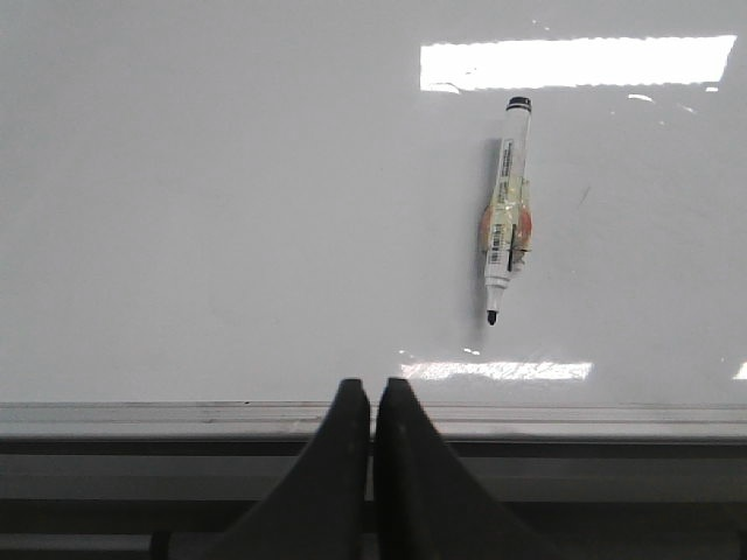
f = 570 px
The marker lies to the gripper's right.
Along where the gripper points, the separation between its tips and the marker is 22.1 cm.
